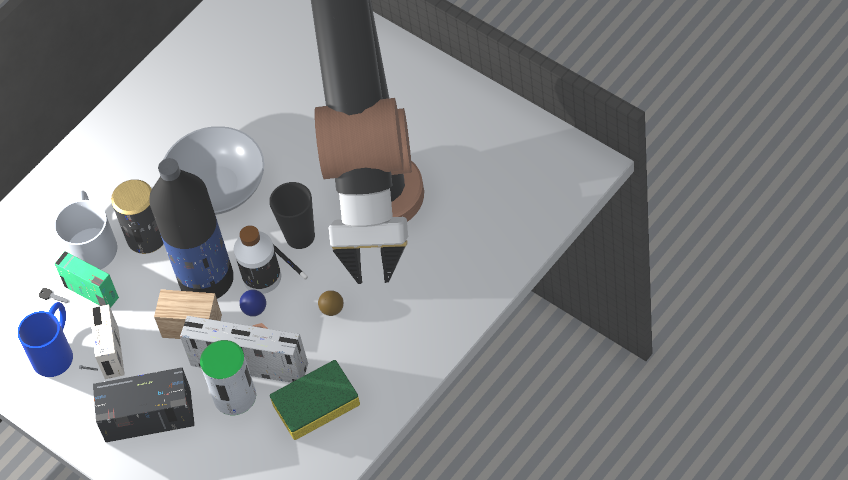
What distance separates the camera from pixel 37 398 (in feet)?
11.534

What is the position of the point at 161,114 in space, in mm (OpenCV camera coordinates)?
(-435, -208, 3788)

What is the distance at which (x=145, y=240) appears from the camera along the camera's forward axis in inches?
141.90

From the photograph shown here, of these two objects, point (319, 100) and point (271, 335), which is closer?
point (271, 335)

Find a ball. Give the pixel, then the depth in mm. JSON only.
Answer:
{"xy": [330, 303], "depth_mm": 3513}

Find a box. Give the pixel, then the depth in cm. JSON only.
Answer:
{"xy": [86, 280], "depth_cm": 353.9}

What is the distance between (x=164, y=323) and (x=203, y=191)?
0.241 meters

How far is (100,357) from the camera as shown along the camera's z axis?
11.374 feet

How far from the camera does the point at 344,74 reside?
122.23 inches

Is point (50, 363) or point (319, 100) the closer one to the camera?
point (50, 363)

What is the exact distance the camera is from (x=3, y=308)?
361.1 centimetres

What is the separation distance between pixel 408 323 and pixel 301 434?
24.8 cm

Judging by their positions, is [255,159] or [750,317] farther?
[750,317]

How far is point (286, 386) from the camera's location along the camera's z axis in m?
3.446

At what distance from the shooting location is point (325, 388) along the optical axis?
343.7cm

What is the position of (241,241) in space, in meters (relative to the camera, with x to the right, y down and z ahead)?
(-0.279, 0.002, 3.492)

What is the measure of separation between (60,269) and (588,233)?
932 millimetres

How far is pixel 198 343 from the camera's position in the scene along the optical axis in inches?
135.75

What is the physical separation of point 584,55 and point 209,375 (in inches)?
57.76
